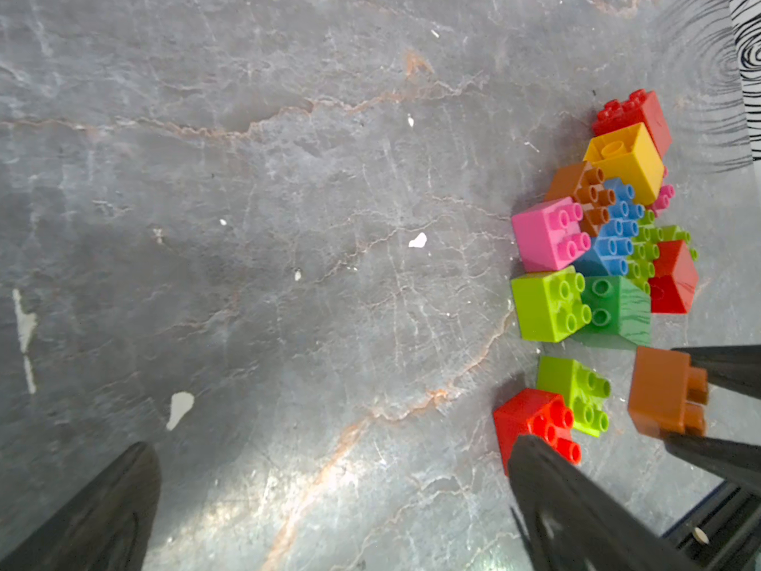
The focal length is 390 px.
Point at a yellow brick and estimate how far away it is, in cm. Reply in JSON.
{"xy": [621, 151], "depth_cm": 25.6}
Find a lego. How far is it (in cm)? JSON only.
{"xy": [667, 400], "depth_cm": 17.1}
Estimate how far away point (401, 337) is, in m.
0.167
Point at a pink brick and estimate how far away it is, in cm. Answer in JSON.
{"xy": [553, 240], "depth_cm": 20.5}
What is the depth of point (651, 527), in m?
0.266
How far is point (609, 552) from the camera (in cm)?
6.2
